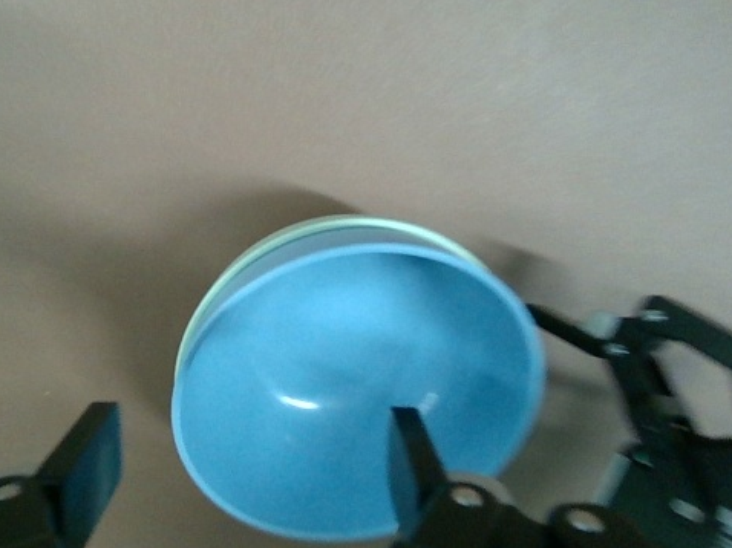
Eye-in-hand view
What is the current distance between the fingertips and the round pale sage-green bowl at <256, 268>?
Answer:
2.1 inches
